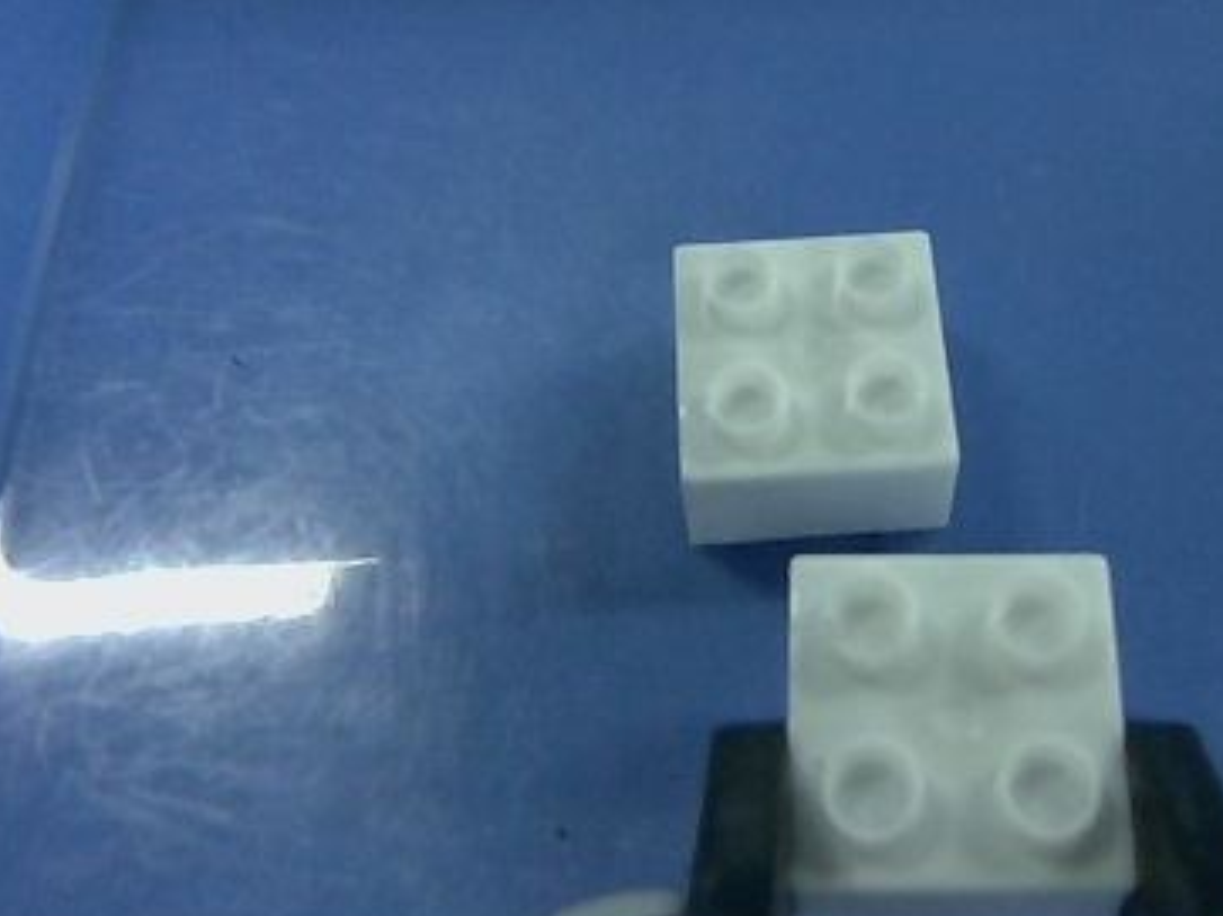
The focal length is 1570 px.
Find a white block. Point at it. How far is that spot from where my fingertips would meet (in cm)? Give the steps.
Where the fingertips would meet: pixel (953, 823), depth ~ 16.0 cm
White block: pixel (812, 376), depth ~ 18.5 cm
Forward = object depth - fingertip depth = 18.5 - 16.0 = 2.5 cm
Right of the fingertips ~ -1.5 cm
Down from the fingertips ~ -4.4 cm
Total distance = sqrt(forward**2 + right**2 + down**2) = sqrt(2.5**2 + (-1.5)**2 + (-4.4)**2) = 5.3 cm
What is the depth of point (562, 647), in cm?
18.7
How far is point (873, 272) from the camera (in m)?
0.192
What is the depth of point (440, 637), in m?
0.187
